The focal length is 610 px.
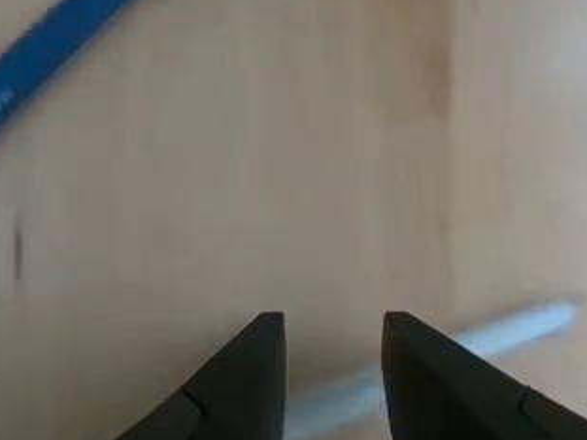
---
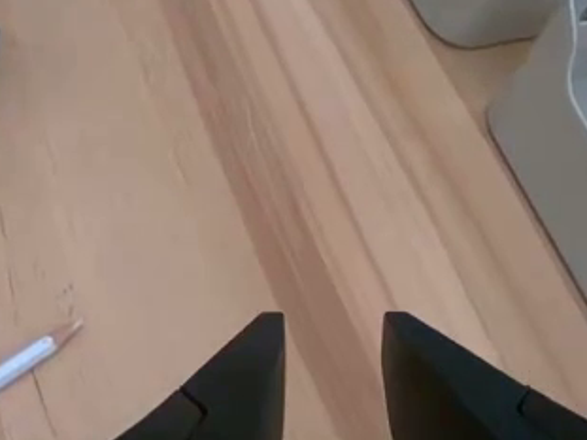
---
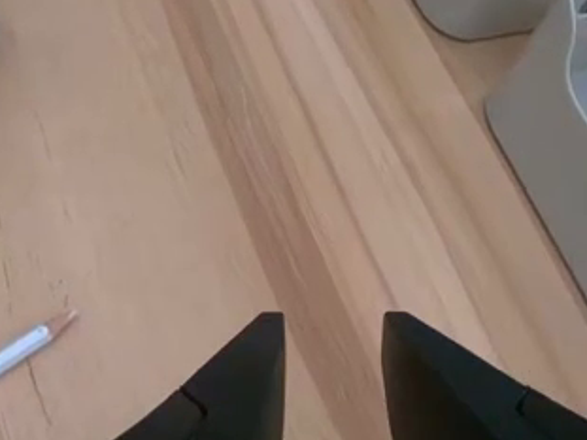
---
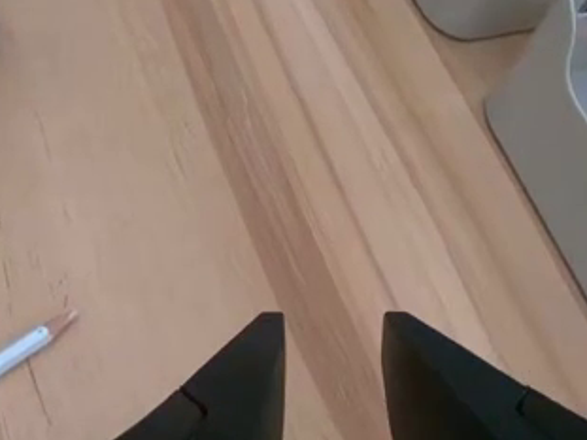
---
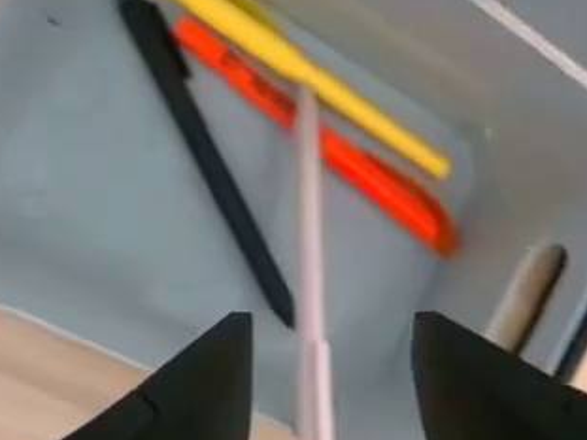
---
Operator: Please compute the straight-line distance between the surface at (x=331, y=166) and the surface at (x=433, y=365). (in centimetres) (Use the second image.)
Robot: 21.6 centimeters
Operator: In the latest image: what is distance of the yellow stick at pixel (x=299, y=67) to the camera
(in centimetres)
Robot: 22.8 centimeters
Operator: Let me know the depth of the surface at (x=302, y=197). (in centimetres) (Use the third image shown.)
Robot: 27.9 centimeters
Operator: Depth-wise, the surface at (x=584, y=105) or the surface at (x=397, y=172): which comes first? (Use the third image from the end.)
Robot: the surface at (x=397, y=172)
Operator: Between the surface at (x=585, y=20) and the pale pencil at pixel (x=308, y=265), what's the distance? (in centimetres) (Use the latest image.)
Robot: 122.8 centimeters
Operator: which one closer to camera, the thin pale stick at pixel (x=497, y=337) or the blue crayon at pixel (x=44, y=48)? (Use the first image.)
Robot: the blue crayon
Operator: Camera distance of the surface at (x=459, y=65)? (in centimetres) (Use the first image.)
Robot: 14.6 centimeters
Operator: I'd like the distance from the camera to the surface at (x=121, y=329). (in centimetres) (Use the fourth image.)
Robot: 23.1 centimeters
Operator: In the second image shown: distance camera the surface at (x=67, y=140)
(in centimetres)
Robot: 26.0 centimeters
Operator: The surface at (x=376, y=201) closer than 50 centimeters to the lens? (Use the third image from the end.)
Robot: yes
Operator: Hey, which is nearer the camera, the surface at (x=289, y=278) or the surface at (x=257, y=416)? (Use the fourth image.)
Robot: the surface at (x=257, y=416)
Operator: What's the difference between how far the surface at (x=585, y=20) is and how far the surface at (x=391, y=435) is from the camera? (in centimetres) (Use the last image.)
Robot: 102.5 centimeters
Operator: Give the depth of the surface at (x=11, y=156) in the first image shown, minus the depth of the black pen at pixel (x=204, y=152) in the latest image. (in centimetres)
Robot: -12.2 centimeters
